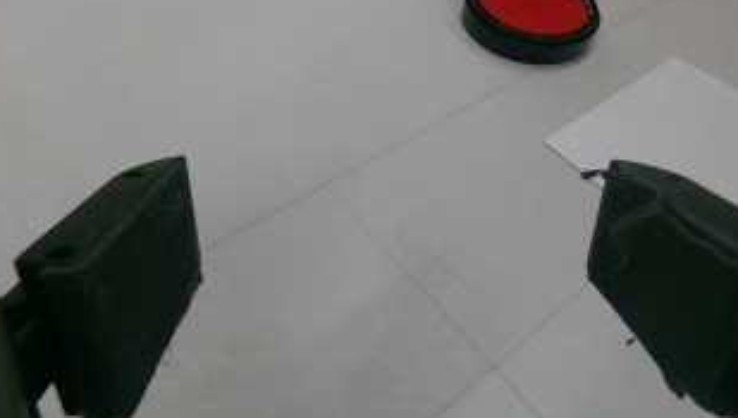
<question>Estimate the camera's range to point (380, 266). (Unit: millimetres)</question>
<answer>I'd estimate 184 mm.</answer>
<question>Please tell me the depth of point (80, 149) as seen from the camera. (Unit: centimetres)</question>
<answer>It's about 20.5 cm away.</answer>
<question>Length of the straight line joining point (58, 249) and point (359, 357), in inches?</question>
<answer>About 4.3 in, straight-line.</answer>
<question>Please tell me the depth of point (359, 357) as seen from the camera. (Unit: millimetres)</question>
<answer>Estimated at 163 mm.</answer>
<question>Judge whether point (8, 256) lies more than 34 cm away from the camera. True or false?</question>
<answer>False</answer>
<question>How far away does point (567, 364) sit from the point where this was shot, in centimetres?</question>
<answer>Estimated at 16.7 cm.</answer>
